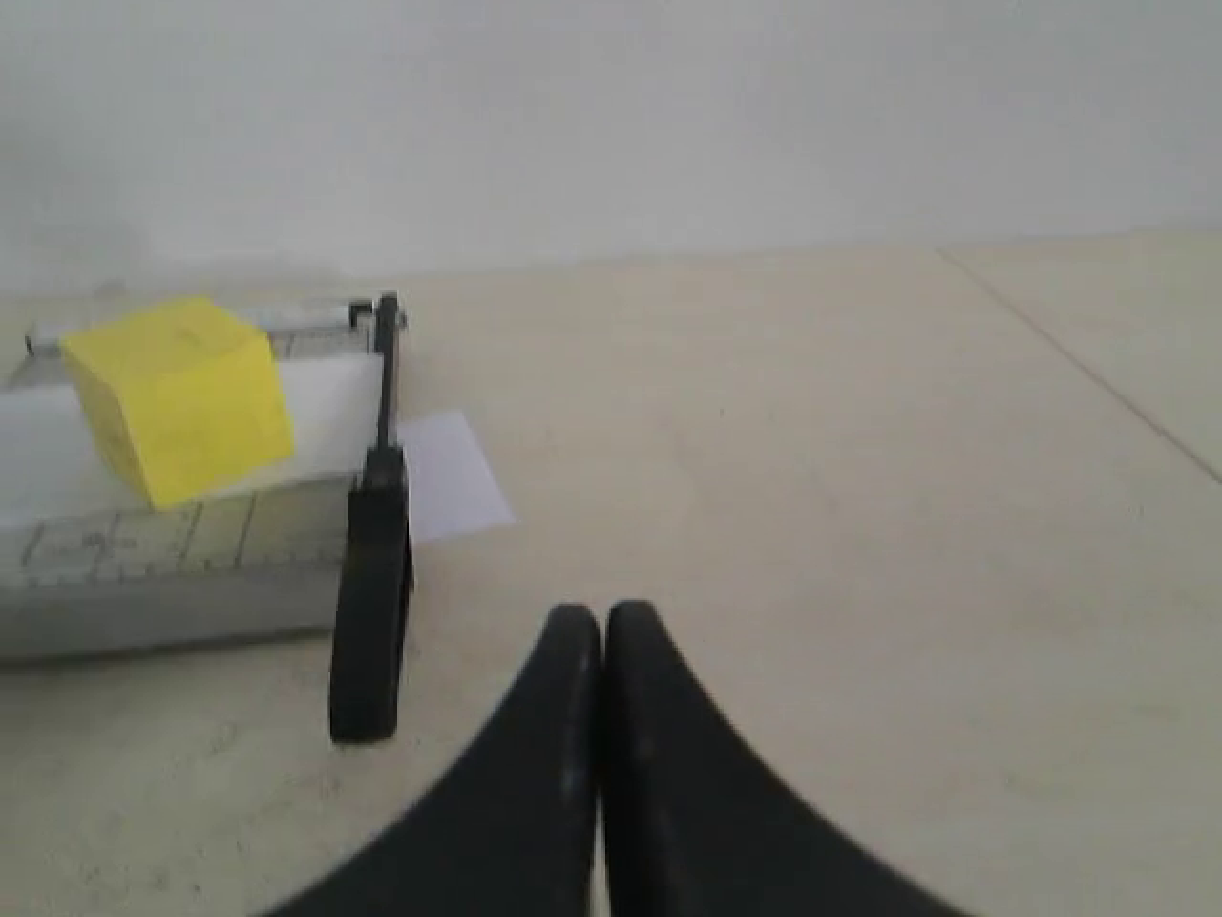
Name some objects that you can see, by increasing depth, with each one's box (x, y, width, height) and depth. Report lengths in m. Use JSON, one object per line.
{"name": "gray metal tray", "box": [0, 321, 372, 344], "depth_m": 0.355}
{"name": "yellow cube", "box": [61, 298, 231, 210], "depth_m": 0.369}
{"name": "white paper sheet", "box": [0, 353, 380, 174], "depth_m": 0.412}
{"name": "white paper sheet", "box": [399, 411, 117, 132], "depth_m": 0.456}

